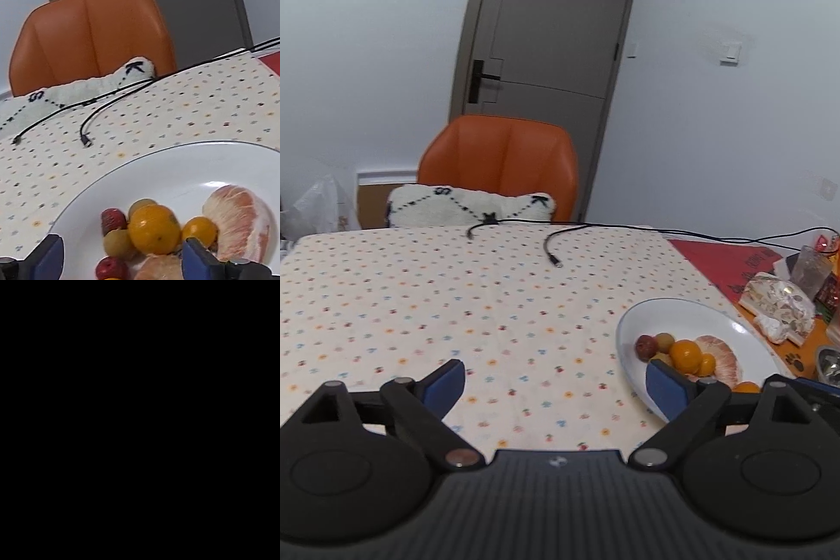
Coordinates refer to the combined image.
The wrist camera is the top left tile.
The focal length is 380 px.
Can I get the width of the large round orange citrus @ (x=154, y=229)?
That'd be about 3.7 centimetres.
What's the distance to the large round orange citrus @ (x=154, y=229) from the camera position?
25.8 centimetres from the camera.
